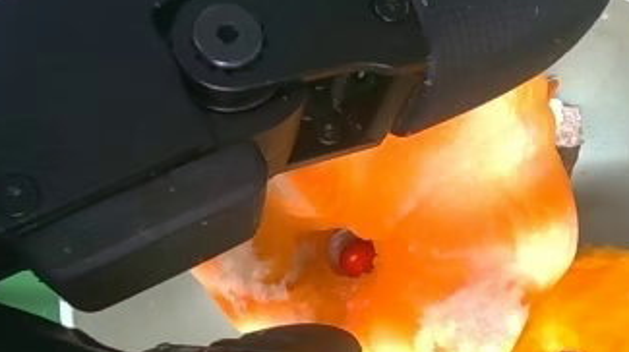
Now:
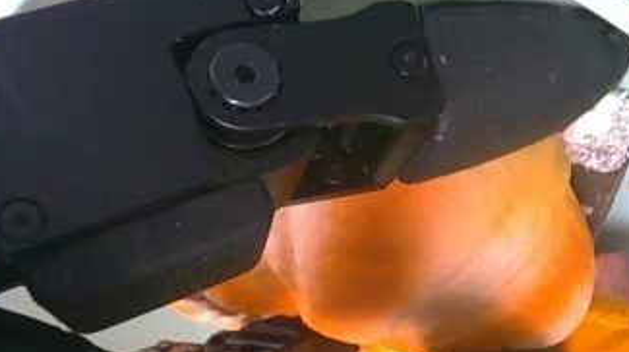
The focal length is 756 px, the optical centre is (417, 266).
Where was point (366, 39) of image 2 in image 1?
moved
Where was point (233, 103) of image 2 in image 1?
moved
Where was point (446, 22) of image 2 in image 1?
moved
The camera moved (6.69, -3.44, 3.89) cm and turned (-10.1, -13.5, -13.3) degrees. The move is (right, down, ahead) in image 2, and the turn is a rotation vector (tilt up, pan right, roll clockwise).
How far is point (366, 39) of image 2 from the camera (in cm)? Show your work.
Same point in image 1: it moved, so can't triangulate
Estimated depth ~ 10.8 cm
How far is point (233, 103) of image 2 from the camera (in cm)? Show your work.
Same point in image 1: it moved, so can't triangulate
Estimated depth ~ 9.9 cm
